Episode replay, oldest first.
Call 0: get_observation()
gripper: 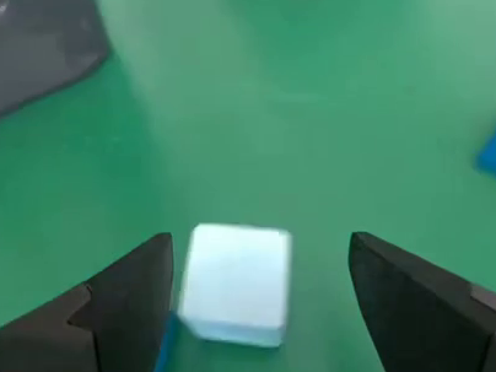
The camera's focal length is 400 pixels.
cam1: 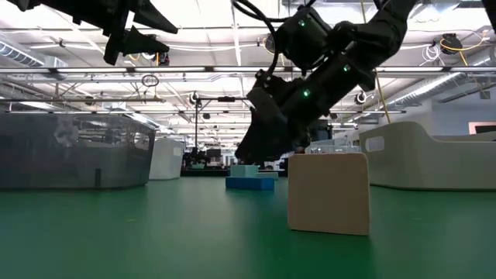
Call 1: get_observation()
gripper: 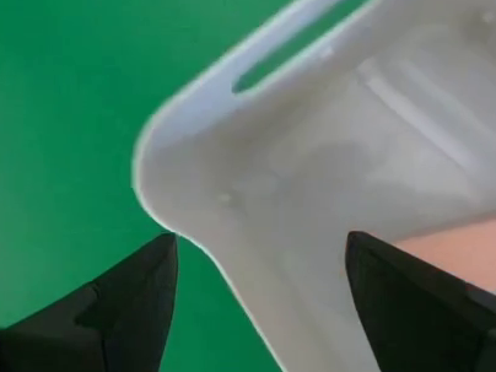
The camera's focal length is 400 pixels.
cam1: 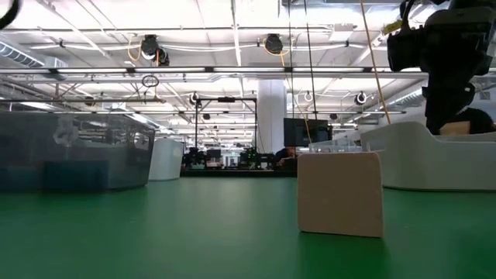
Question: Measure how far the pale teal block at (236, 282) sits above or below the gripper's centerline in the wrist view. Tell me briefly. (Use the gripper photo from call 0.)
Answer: About 1.1 cm down.

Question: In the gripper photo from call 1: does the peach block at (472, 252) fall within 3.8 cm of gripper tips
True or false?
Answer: false

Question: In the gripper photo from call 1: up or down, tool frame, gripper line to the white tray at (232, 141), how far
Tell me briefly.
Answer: 0.9 cm up.

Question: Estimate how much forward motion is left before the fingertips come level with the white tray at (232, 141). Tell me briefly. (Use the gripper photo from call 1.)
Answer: 8.0 cm along the approach axis.

